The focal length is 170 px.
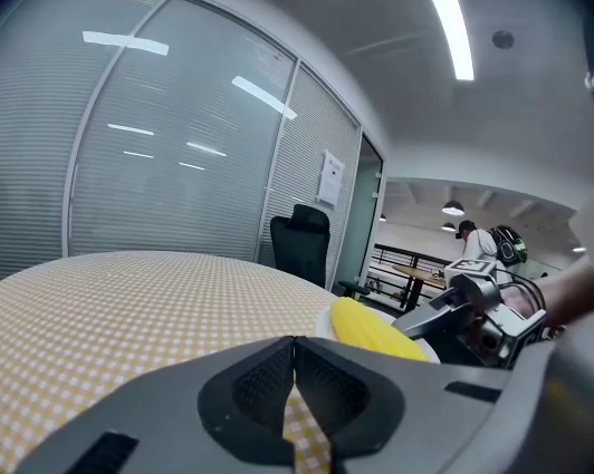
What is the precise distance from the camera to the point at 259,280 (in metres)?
0.560

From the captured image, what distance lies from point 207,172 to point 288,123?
0.715 meters

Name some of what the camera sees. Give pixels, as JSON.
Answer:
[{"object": "corn", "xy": [376, 328]}]

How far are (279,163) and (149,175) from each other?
0.807 metres

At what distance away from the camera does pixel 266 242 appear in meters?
1.184

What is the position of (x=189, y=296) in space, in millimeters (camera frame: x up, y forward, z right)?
(-138, 343, -258)

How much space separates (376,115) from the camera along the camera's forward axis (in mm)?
2096

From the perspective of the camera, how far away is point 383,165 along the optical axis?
8.188 feet

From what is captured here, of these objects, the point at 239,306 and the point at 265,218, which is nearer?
the point at 239,306

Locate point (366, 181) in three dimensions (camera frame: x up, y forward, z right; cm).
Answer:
(89.2, 254.2, 109.4)

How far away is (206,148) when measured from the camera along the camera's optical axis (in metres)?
0.799

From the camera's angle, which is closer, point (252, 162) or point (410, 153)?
point (252, 162)

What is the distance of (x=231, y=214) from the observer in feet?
3.187

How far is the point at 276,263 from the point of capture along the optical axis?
1038mm

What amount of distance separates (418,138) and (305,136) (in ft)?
7.469

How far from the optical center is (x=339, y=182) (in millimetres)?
1676

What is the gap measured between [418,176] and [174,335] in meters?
3.076

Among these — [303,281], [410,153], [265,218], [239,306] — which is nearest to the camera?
[239,306]
